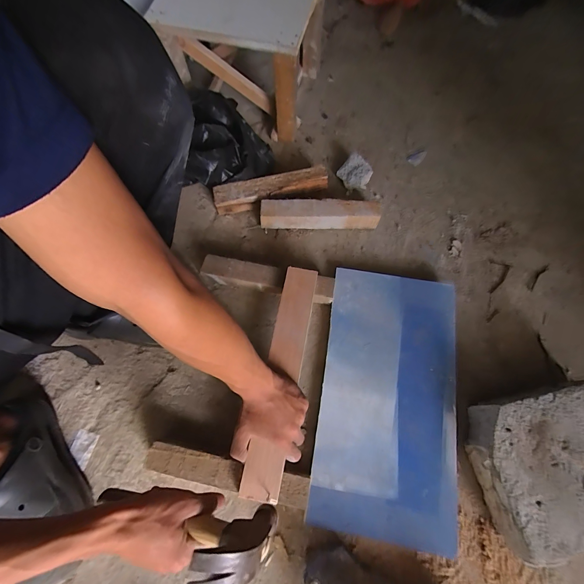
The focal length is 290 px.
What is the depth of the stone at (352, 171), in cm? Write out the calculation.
Opposite edges: (366, 160), (345, 187)
Real span ≈ 7.5 cm
Span in pixels = √((366 − 345)² + (187 − 160)²) = 34 px
Distance from the camera = focal length × real span / span in pixels = 290 × 7.5 / 34 = 64.0 cm
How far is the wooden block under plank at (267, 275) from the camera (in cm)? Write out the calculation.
Opposite edges: (200, 267), (332, 291)
Real span ≈ 25.7 cm
Span in pixels = √((332 − 200)² + (291 − 267)²) = 134 px
Distance from the camera = focal length × real span / span in pixels = 290 × 25.7 / 134 = 55.6 cm
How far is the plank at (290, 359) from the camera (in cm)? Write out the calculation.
Opposite edges: (300, 268), (257, 501)
Real span ≈ 38.2 cm
Span in pixels = √((300 − 257)² + (501 − 268)²) = 237 px
Distance from the camera = focal length × real span / span in pixels = 290 × 38.2 / 237 = 46.7 cm
